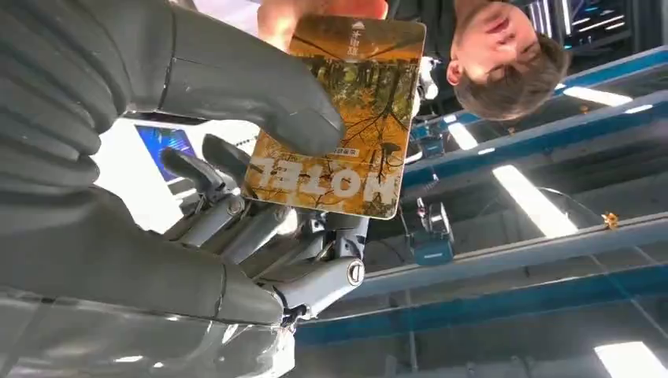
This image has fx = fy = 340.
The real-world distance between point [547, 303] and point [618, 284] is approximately thirty-seven centimetres.
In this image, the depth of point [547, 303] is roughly one hundred ninety-eight centimetres.
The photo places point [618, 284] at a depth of one hundred eighty-five centimetres.
